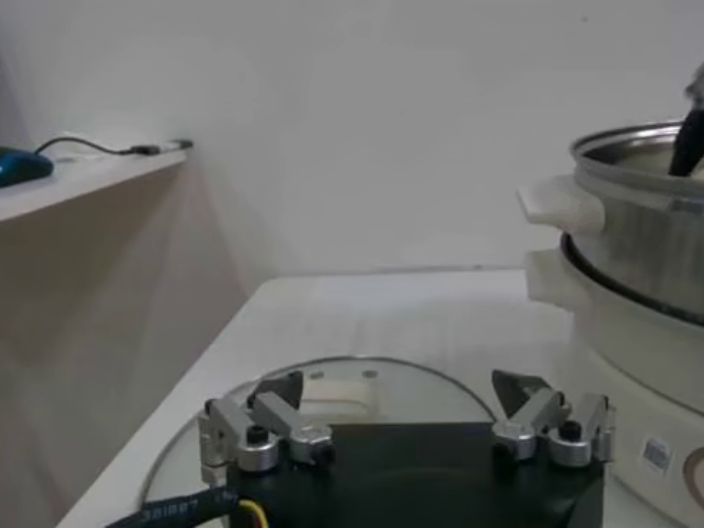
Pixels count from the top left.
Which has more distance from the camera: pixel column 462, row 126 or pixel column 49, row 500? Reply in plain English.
The farther one is pixel column 49, row 500.
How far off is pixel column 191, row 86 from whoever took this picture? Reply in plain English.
The depth is 66.8 centimeters.
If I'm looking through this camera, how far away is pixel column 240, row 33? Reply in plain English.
Approximately 63.2 centimeters.
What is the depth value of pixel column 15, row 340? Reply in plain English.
Pixel column 15, row 340 sits about 87.0 centimeters away.
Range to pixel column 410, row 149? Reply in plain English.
About 65.0 centimeters from the camera.
